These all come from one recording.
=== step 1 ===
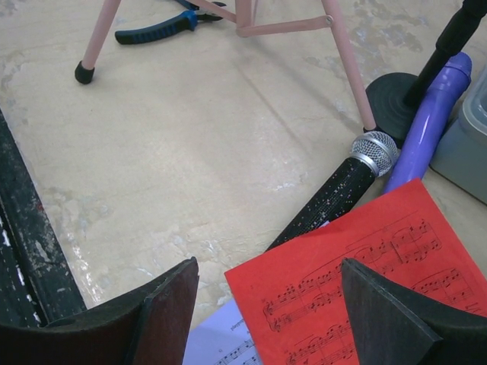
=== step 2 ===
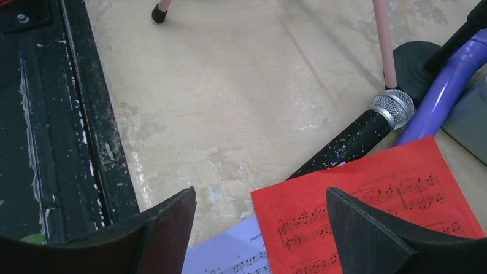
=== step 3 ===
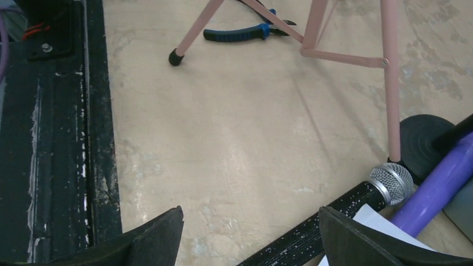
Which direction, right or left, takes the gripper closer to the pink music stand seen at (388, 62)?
Right
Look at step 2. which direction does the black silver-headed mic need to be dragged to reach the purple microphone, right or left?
Right
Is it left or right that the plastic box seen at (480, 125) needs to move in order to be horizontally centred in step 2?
Left
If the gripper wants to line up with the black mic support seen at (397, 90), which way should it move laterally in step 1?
Right
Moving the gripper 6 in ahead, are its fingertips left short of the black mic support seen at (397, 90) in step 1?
Yes
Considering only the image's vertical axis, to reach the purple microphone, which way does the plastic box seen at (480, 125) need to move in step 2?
Up
